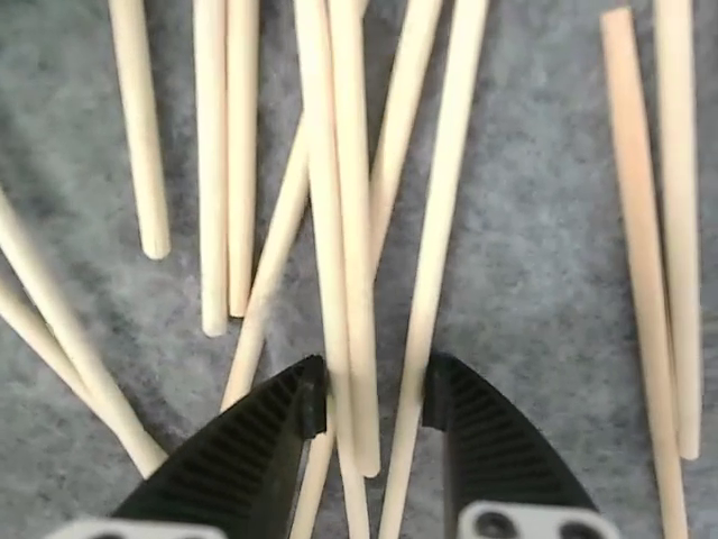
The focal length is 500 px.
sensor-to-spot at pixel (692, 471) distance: 14 centimeters.
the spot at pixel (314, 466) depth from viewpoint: 14 centimeters.
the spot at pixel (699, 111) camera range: 10 centimeters.
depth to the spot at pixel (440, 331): 12 centimeters.
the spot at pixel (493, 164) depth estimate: 11 centimeters.
